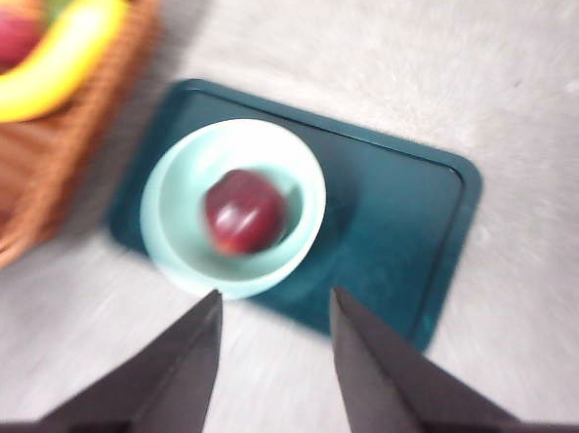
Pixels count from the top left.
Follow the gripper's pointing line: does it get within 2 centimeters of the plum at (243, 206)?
No
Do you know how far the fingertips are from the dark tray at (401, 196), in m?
My estimate: 0.231 meters.
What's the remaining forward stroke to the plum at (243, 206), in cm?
It's 16.1 centimeters.
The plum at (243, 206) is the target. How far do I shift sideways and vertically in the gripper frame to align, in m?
In gripper coordinates, pointing the fingers straight at the plum at (243, 206) calls for a shift of 0.021 meters left and 0.037 meters down.
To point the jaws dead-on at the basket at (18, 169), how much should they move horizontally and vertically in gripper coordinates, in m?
The in-plane displacement from the gripper axis to the basket at (18, 169) amounts to 0.227 meters left and 0.046 meters down.
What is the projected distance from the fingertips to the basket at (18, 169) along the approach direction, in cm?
27.1 centimeters from the fingertips.
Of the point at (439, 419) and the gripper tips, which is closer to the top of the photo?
The gripper tips are closer to the top edge than the point at (439, 419).
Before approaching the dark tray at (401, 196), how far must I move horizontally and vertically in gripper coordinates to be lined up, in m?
The gripper should go 0.095 meters right and 0.047 meters down.
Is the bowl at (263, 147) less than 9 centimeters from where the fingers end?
No
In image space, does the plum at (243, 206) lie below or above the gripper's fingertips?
The plum at (243, 206) appears above the gripper's fingertips in the photo.
